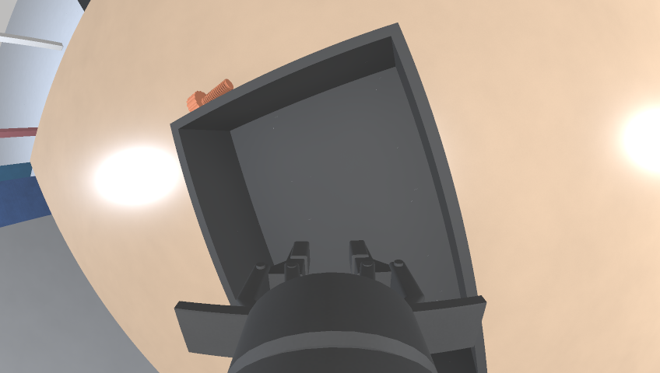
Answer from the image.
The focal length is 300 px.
- left or right from the fingertips to the bolt: left
- hand-cam up/down offset from the gripper's centerline to the bolt (inches): up by 3.6
- TCP delta to the spot at pixel [102, 122] (inches): left by 9.8, up by 3.3, forward by 4.6
